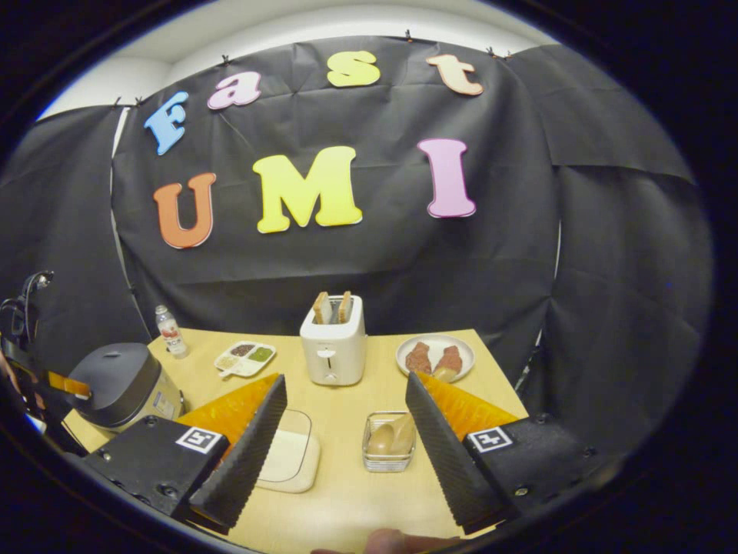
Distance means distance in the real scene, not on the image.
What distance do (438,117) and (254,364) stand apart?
111.2 cm

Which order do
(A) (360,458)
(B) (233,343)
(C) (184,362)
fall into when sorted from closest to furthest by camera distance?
1. (A) (360,458)
2. (C) (184,362)
3. (B) (233,343)

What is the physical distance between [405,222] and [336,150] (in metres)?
0.372

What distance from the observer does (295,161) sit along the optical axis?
2.457ft

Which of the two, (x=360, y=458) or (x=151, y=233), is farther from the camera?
(x=151, y=233)

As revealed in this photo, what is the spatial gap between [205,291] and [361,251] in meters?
0.627

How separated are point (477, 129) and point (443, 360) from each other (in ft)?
2.944

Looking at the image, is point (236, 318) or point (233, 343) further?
point (236, 318)

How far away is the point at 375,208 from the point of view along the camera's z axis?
79.2 cm

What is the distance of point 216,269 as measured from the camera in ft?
2.622

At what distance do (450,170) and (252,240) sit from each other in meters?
0.744

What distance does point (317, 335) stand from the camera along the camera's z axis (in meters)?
0.483

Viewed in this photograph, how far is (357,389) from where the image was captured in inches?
19.92

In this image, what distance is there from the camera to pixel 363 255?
82.1 centimetres

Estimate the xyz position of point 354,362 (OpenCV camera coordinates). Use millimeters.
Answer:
(-28, 209, 510)

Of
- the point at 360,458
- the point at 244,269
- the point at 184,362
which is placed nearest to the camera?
the point at 360,458

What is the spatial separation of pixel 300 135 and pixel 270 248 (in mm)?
480

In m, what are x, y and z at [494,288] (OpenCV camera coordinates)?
(0.478, 0.048, 0.855)

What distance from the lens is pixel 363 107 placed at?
2.313 feet

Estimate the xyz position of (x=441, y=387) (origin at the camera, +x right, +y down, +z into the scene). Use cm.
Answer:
(4.2, 7.0, 12.3)

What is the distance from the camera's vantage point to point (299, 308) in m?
0.852

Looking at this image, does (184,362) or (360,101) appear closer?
(184,362)

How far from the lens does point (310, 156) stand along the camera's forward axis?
749 millimetres
